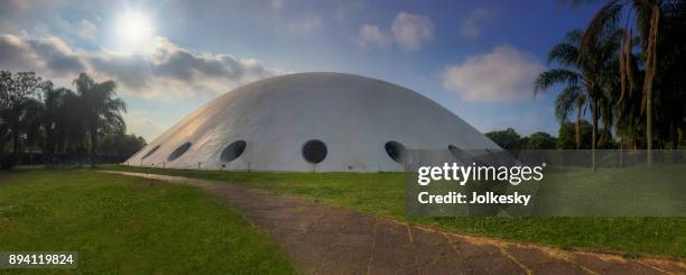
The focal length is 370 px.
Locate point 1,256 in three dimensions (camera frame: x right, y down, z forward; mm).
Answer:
(-4964, 1728, 5430)

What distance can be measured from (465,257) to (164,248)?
4.65 m

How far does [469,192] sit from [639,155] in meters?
16.3

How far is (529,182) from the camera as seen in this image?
969 centimetres

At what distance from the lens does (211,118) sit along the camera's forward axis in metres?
32.7

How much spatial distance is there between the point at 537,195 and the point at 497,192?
1.74 metres

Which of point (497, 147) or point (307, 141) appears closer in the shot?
point (307, 141)

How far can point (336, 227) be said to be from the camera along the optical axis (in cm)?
720

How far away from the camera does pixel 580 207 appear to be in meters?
8.50

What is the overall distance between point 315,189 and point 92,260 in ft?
27.6

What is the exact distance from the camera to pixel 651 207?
816cm

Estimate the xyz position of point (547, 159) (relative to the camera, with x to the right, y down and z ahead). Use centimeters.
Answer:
(705, 77, 1287)

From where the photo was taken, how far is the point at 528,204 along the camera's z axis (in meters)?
8.52

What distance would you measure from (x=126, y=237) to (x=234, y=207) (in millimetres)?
3017

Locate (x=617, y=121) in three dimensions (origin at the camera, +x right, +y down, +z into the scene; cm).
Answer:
(2137, -122, 2911)

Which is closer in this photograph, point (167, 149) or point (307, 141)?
point (307, 141)

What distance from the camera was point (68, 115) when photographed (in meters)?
42.3

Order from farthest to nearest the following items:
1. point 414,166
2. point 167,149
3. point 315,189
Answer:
point 167,149 → point 414,166 → point 315,189

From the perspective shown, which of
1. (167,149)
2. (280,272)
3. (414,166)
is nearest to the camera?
(280,272)

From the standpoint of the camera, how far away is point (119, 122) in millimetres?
45094

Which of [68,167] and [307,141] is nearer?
[307,141]

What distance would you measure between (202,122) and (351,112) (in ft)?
44.1

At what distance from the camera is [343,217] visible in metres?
7.98
